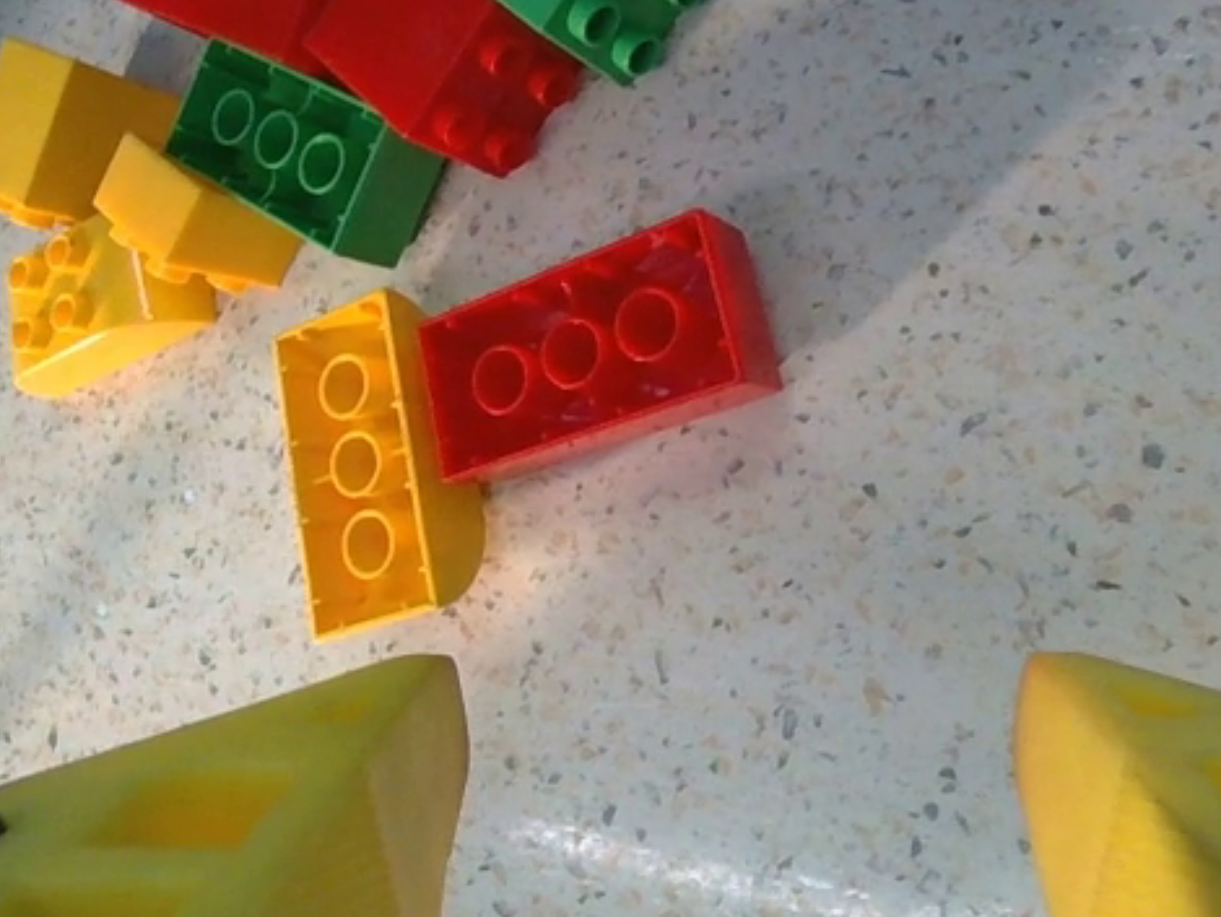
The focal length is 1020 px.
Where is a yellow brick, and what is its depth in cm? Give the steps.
Pixel: (53, 118)
Opposite edges: (34, 226), (92, 67)
Apparent size = sqrt((92 - 34)^2 + (226 - 67)^2) = 169 px
Real size ≈ 4.2 cm
Distance from the camera = focal length * real size / apparent size = 1020 * 4.2 / 169 = 25.3 cm
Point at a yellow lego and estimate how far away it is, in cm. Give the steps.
Pixel: (388, 533)
Opposite edges: (358, 303), (404, 614)
Apparent size = sqrt((404 - 358)^2 + (614 - 303)^2) = 314 px
Real size ≈ 6.2 cm
Distance from the camera = focal length * real size / apparent size = 1020 * 6.2 / 314 = 20.1 cm
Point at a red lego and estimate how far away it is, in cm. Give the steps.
Pixel: (635, 339)
Opposite edges: (430, 397), (760, 293)
Apparent size = sqrt((760 - 430)^2 + (397 - 293)^2) = 346 px
Real size ≈ 6.6 cm
Distance from the camera = focal length * real size / apparent size = 1020 * 6.6 / 346 = 19.5 cm
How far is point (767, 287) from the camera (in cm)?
19.2
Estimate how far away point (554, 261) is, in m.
0.213
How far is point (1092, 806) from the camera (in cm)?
7.6
